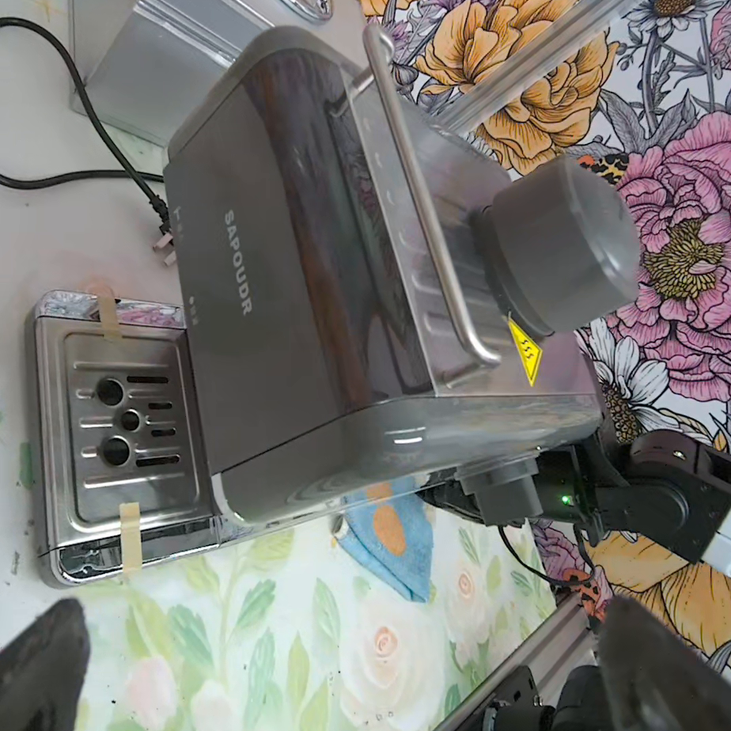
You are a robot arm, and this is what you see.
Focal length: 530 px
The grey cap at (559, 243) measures 6.8 cm across.
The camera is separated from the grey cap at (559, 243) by 21.9 cm.
